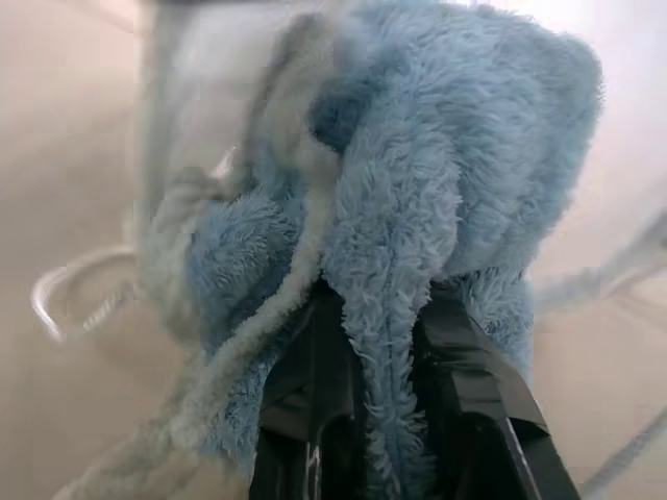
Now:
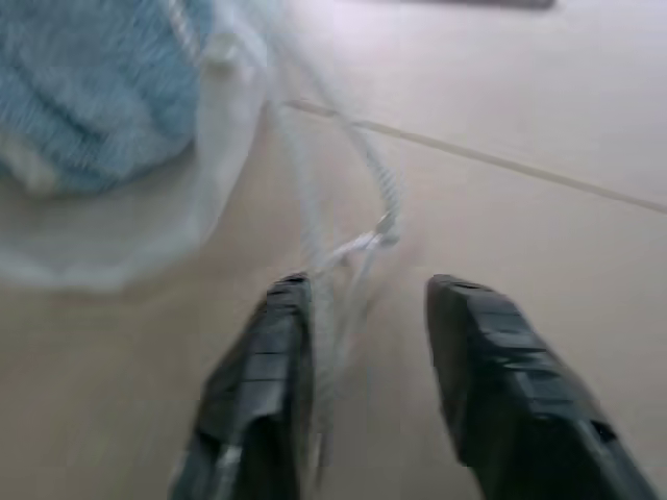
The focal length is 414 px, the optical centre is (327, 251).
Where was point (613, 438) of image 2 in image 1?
on the gripper
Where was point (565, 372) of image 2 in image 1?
on the gripper
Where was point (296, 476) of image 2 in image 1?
on the gripper
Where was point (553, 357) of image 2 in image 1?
on the gripper
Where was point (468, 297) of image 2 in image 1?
on the gripper
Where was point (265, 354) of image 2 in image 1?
on the gripper
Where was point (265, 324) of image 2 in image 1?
on the gripper
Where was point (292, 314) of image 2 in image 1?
on the gripper
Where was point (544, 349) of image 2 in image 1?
on the gripper
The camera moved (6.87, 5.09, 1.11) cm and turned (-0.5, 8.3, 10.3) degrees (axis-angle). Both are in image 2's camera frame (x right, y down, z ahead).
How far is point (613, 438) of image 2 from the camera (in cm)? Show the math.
Match in image 1: it moves with the camera, so can't triangulate
Estimated depth ~ 5.8 cm
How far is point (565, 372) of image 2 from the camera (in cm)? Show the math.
Match in image 1: it moves with the camera, so can't triangulate
Estimated depth ~ 6.2 cm
